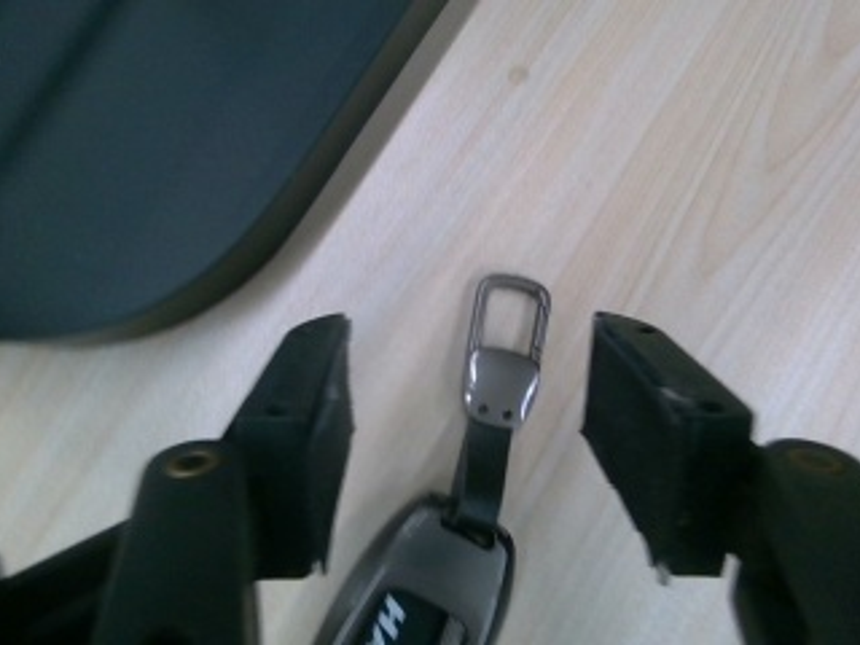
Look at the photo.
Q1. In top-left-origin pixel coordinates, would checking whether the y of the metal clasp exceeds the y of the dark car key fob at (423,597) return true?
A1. no

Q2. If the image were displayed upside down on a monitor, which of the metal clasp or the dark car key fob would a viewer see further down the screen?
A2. the metal clasp

